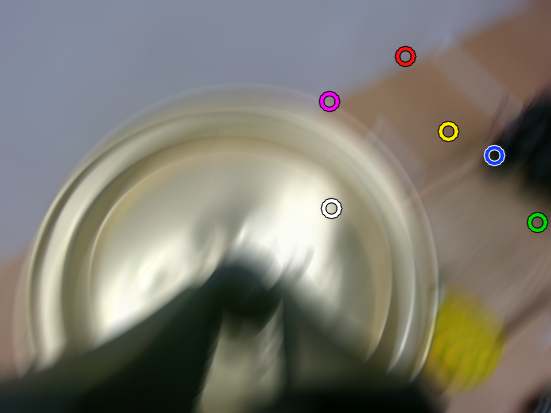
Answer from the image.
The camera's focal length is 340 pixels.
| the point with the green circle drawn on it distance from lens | 34.7 cm |
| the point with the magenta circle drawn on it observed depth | 40.8 cm |
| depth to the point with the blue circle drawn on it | 34.6 cm |
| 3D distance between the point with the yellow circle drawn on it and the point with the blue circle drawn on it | 6.7 cm |
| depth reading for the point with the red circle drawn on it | 42.4 cm |
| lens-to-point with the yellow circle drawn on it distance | 39.7 cm |
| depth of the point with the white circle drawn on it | 16.2 cm |
